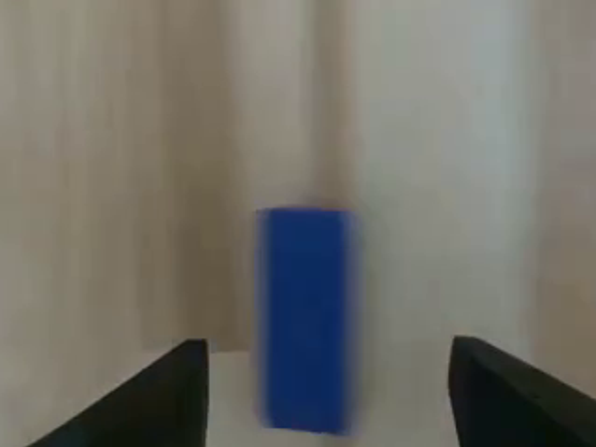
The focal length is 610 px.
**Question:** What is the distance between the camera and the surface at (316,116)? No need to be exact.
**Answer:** The depth is 13 cm.

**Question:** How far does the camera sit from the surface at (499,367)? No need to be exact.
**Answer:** Close to 9 cm.

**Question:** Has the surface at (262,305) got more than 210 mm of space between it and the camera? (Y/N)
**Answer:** N

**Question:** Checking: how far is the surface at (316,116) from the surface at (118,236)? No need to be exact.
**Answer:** Close to 5 cm.

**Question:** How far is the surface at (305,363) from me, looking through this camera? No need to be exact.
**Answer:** Close to 13 cm.

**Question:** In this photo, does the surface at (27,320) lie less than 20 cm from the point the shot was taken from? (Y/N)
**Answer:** Y

